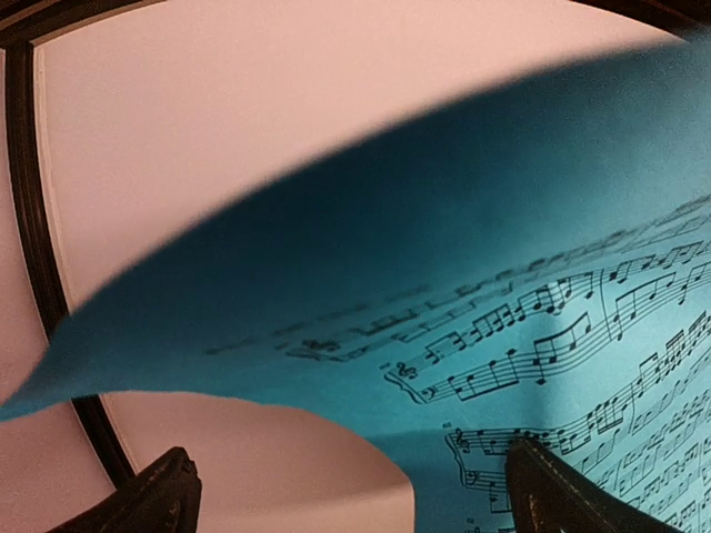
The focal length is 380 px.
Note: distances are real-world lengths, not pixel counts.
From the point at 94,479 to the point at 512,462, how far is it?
0.56 meters

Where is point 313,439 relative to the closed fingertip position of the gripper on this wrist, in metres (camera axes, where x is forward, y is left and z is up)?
(0.396, 0.047, -0.181)

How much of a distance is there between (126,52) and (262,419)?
47.9 cm

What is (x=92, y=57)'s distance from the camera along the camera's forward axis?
316 mm

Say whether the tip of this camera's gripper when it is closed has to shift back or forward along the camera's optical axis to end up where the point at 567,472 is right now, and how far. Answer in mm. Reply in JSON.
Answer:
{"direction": "back", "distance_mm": 24}

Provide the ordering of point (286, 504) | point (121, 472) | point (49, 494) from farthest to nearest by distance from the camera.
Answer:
point (286, 504), point (121, 472), point (49, 494)

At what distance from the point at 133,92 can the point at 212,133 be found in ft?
0.35

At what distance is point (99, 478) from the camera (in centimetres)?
40.7

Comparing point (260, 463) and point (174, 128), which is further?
point (260, 463)

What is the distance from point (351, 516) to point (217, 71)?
65.5cm

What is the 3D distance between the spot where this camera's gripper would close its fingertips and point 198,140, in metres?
0.37

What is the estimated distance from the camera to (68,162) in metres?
0.34

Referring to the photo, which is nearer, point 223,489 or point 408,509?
point 223,489

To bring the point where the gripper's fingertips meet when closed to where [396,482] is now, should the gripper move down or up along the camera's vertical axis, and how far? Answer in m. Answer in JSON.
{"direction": "down", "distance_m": 0.279}

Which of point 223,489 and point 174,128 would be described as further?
point 223,489

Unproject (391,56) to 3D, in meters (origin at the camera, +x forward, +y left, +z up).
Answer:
(0.377, -0.050, 0.235)

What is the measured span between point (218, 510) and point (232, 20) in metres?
0.68

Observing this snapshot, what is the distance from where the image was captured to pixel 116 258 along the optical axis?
0.39 m

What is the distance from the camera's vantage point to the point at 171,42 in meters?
0.33

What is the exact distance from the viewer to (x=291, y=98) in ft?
1.22

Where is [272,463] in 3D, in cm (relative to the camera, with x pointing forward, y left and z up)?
(49.0, 10.5, -27.9)

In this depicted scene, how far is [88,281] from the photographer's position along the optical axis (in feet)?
1.27

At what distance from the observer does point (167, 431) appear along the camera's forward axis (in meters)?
0.46

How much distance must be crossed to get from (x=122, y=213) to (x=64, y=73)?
0.616 ft

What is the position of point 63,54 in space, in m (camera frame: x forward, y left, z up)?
(0.307, 0.326, 0.247)

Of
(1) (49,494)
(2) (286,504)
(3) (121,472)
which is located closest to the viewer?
(1) (49,494)

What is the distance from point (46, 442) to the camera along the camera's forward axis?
0.32m
